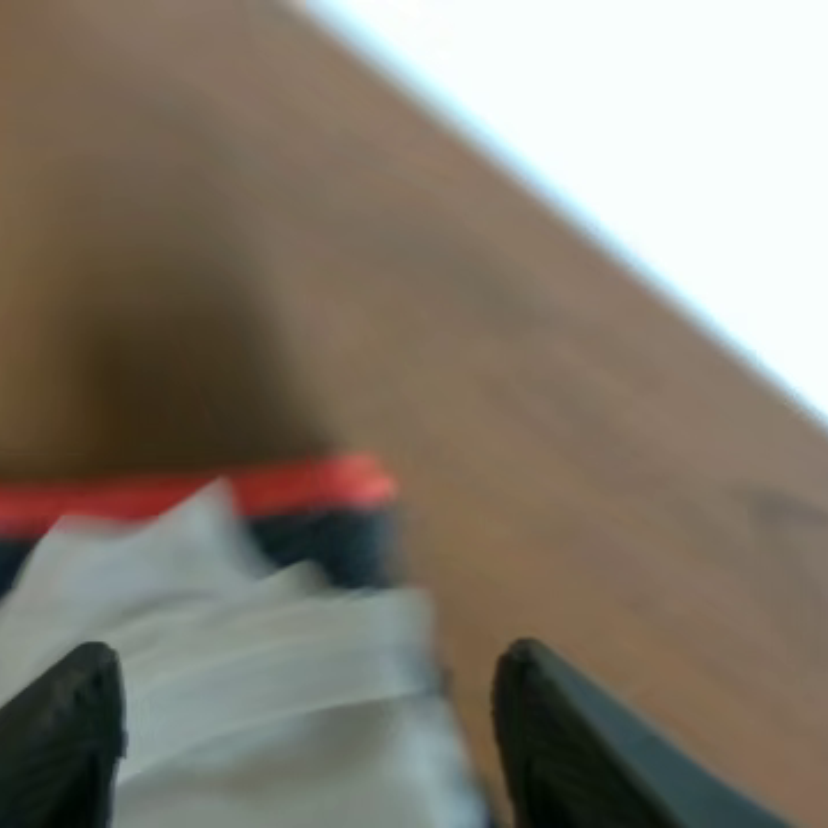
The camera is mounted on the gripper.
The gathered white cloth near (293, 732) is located 0.129m from the end effector's fingertips.
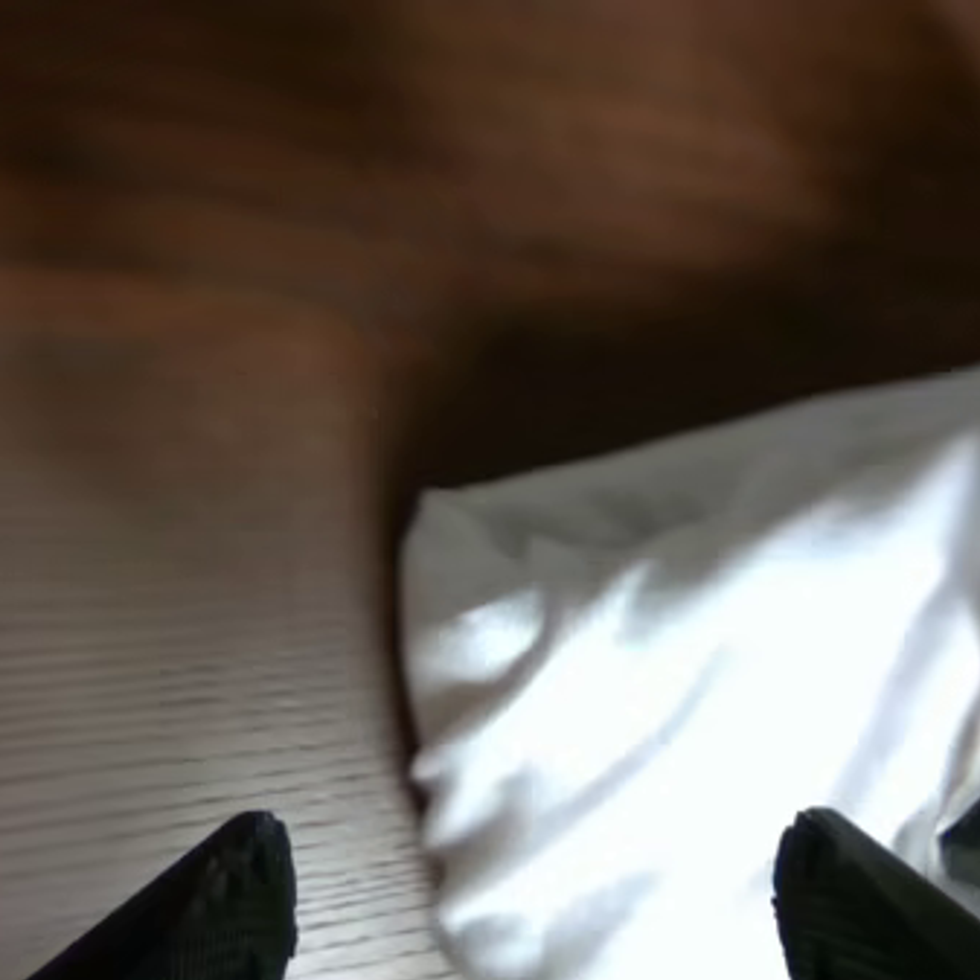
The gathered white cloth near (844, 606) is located 0.121m from the end effector's fingertips.
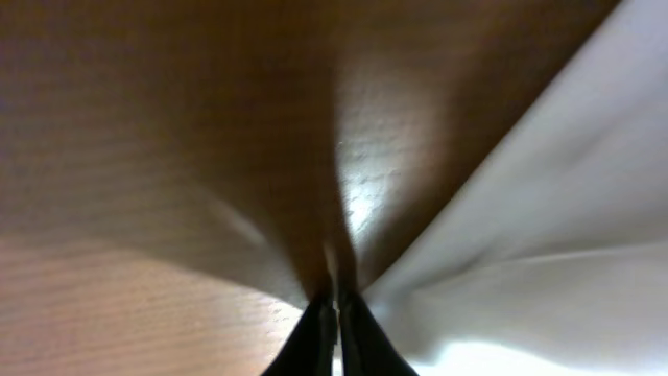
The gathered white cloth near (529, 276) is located 0.056m from the end effector's fingertips.
